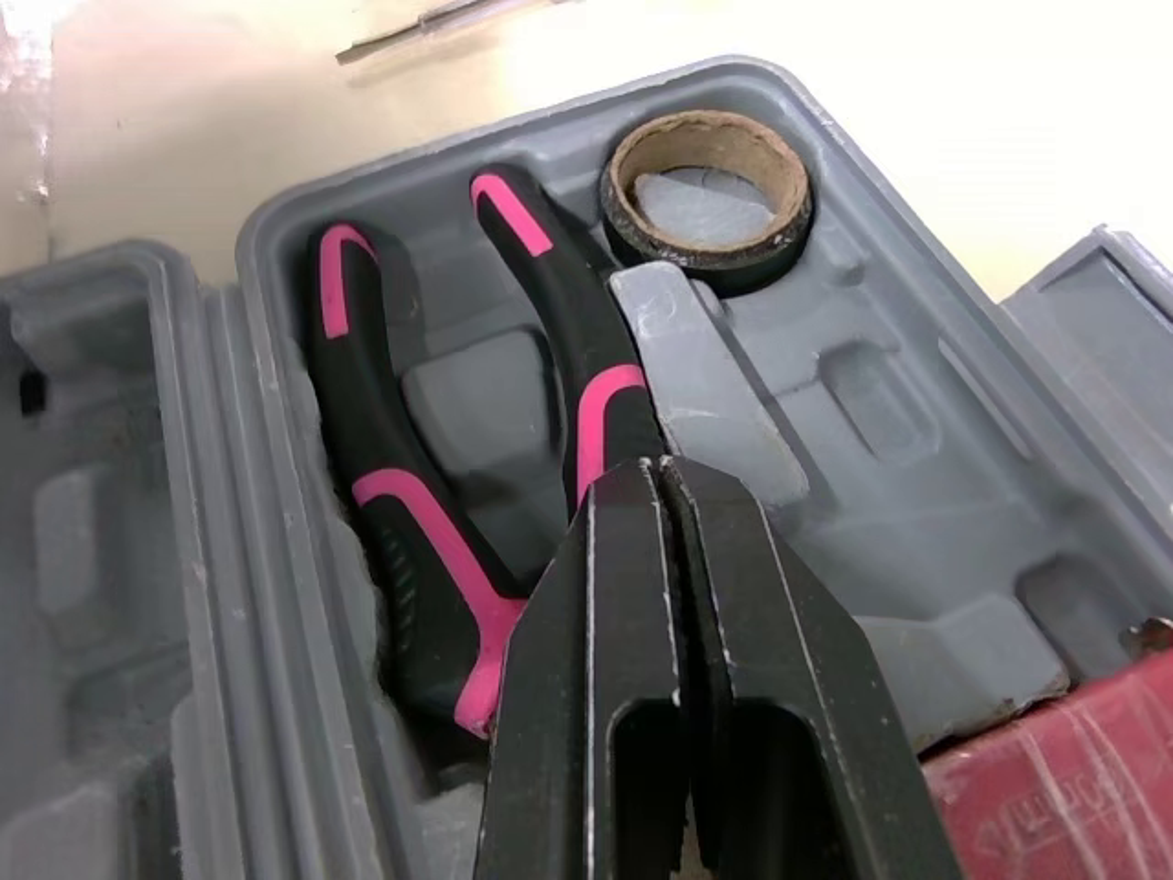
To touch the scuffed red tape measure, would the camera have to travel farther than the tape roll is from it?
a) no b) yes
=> a
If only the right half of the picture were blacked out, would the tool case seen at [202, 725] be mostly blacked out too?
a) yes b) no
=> b
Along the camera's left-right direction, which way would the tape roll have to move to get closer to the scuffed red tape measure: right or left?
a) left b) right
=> b
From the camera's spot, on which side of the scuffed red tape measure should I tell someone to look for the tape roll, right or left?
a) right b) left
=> b
